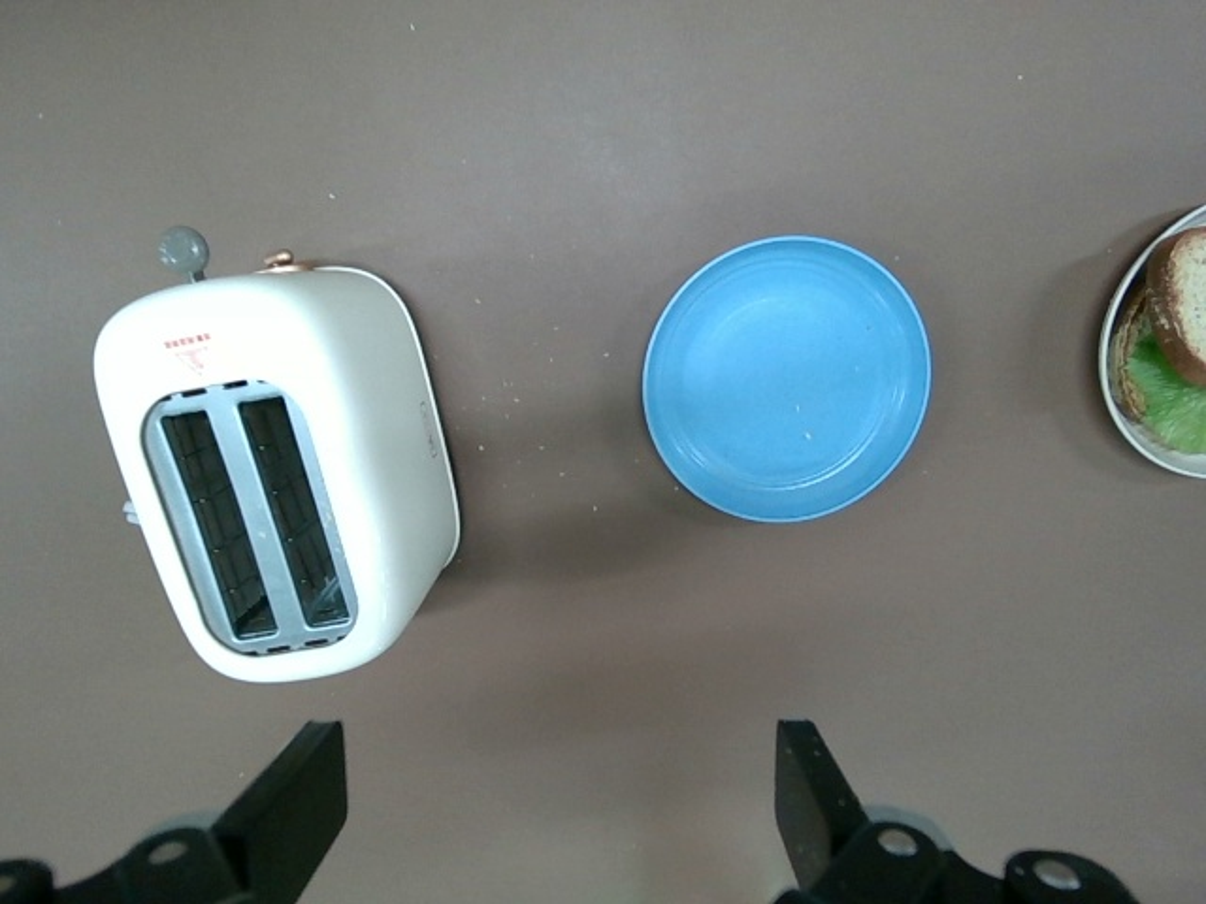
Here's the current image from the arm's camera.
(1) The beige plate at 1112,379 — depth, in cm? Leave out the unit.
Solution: 51.0
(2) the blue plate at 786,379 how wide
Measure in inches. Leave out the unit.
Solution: 7.8
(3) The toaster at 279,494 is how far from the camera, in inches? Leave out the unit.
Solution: 15.8
